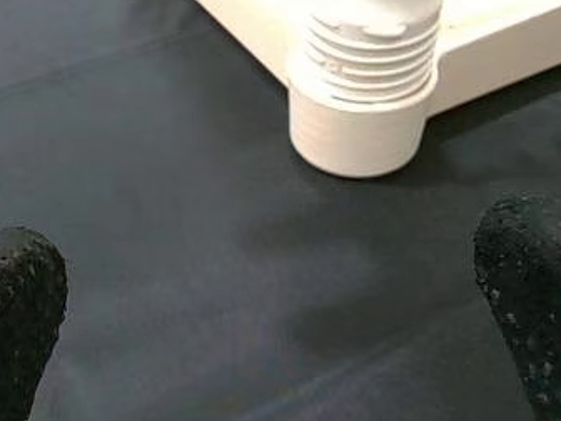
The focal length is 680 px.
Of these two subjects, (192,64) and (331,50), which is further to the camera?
(192,64)

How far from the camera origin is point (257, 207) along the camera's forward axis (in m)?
0.225

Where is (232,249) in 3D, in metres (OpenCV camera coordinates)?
(-0.015, 0.012, 0.213)

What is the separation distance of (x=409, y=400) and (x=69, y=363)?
92 mm

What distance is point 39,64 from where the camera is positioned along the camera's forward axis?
28.8 centimetres

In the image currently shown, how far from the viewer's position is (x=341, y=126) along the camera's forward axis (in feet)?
0.710

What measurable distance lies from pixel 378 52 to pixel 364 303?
72 millimetres

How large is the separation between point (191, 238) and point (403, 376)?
3.07 inches

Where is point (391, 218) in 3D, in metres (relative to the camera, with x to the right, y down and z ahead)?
(0.035, 0.002, 0.221)

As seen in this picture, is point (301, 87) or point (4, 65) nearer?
point (301, 87)

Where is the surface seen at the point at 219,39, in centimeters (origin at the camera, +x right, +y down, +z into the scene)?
(-2.7, -7.6, 29.8)

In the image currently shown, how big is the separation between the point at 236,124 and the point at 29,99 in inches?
3.48

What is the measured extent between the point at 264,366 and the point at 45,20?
21.5cm

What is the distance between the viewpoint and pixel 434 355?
18.7 centimetres

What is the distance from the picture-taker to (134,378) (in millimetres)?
182

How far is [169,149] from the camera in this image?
0.247 metres

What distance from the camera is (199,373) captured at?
0.601 ft

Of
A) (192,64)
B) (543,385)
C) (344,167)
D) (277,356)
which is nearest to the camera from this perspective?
(543,385)

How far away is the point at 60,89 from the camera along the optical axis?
27.6 cm

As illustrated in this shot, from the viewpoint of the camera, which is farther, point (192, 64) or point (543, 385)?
point (192, 64)

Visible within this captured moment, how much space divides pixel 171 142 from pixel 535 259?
0.588 feet

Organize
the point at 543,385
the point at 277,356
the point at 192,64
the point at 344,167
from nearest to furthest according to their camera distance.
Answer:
the point at 543,385 → the point at 277,356 → the point at 344,167 → the point at 192,64

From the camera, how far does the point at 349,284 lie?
204 millimetres
